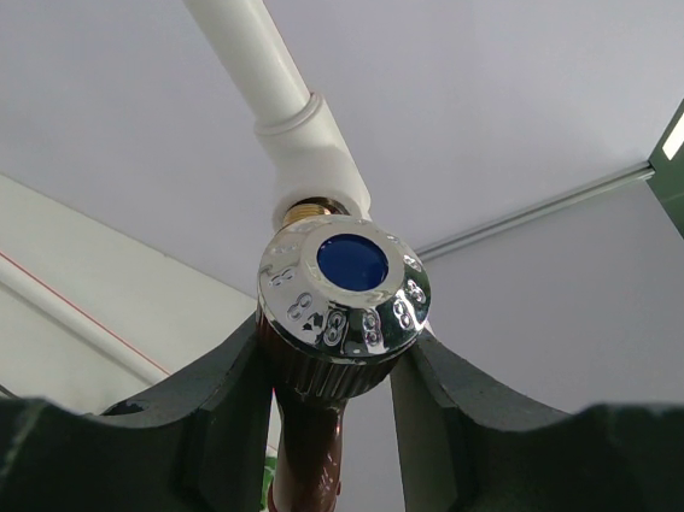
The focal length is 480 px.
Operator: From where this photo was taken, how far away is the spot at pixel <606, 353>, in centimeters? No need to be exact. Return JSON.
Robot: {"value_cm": 98}
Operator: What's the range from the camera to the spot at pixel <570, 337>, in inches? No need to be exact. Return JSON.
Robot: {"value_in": 40}
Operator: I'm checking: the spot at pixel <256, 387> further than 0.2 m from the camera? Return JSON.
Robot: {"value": false}
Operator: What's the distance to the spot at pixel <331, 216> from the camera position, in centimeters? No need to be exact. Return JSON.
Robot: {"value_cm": 12}
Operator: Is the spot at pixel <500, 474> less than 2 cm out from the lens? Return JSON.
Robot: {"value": false}
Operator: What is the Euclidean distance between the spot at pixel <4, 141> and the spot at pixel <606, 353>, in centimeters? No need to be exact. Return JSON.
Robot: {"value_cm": 108}
